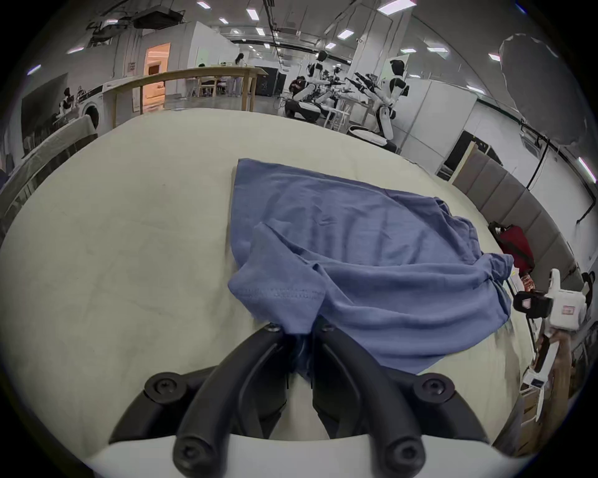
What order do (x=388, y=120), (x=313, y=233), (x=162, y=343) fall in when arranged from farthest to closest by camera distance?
(x=388, y=120) > (x=313, y=233) > (x=162, y=343)

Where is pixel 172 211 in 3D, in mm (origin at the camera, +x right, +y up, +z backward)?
(-146, 32, -168)

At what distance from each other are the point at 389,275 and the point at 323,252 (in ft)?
0.247

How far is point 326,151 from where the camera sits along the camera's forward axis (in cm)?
43.6

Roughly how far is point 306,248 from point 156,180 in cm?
24.1

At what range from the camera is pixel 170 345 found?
87mm

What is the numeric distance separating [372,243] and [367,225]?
0.031 meters

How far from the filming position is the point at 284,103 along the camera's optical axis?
2974 mm

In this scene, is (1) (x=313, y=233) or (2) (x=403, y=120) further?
(2) (x=403, y=120)

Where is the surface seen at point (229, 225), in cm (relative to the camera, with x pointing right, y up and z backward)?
(-7.3, 1.4, -17.4)

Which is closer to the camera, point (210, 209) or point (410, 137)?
point (210, 209)

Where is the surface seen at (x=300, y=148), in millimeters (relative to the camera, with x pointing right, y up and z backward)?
(2, 224, -400)

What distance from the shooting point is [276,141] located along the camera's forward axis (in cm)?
40.5

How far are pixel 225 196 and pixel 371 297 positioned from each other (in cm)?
20.3

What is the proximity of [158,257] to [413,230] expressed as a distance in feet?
1.121

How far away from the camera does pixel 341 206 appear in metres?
0.249

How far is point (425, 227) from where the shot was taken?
27.2 cm

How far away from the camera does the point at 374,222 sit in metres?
0.242

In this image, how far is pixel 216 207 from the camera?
0.190m

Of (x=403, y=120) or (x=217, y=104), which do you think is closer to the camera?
(x=403, y=120)

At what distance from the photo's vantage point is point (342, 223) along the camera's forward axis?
0.226m

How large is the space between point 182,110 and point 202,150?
2.228 ft

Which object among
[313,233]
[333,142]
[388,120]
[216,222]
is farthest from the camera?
[388,120]
